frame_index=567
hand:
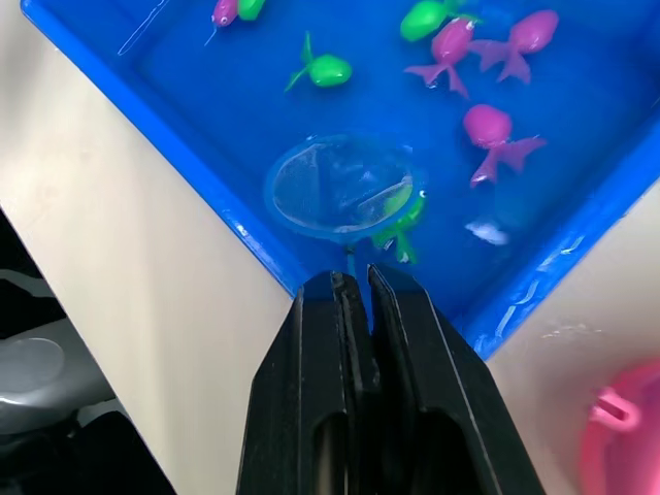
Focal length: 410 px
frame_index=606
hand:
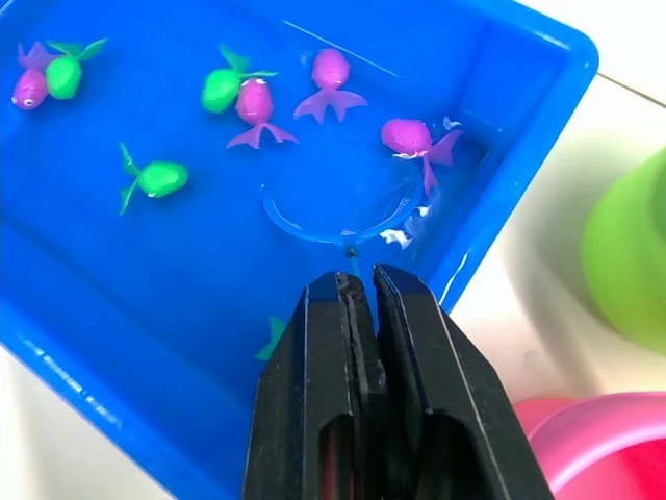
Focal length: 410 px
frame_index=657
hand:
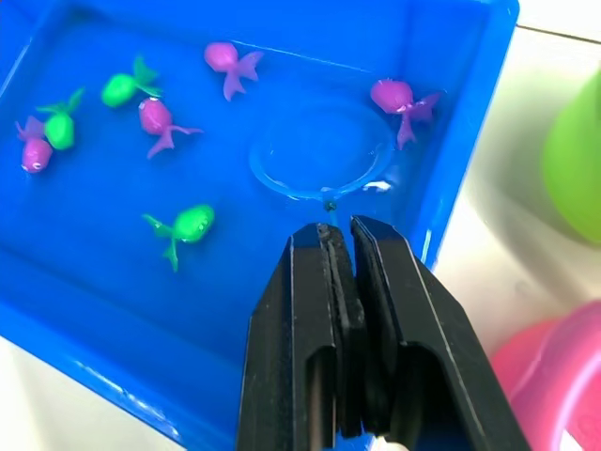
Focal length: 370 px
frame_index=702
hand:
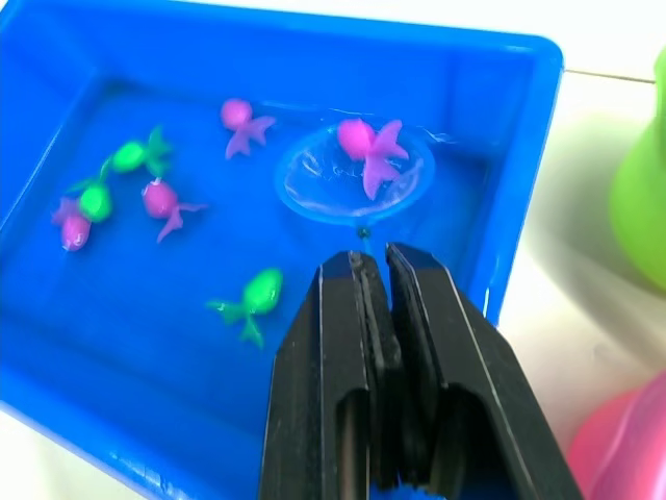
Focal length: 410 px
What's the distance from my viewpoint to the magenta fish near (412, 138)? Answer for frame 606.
18.9cm

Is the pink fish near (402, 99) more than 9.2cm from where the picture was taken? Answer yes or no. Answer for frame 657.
yes

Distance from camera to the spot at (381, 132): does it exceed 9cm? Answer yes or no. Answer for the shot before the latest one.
yes

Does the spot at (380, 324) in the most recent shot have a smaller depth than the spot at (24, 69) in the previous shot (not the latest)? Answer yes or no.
yes

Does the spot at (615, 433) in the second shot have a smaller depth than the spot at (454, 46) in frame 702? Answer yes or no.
yes

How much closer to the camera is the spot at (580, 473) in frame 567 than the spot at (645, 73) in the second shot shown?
6.9cm

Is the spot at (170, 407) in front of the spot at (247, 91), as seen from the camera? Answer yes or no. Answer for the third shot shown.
yes

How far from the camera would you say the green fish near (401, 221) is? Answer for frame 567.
17.0cm

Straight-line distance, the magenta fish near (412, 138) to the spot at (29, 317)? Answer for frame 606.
16.1cm

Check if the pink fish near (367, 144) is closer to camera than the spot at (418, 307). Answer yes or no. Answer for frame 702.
no

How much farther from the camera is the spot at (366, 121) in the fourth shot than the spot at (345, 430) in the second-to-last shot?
14.9cm

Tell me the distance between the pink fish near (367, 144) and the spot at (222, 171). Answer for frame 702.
8.5cm

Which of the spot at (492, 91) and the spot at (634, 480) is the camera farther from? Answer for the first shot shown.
the spot at (492, 91)

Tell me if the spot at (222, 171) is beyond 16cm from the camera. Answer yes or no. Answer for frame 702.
yes

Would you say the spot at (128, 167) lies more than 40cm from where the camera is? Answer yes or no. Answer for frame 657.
no

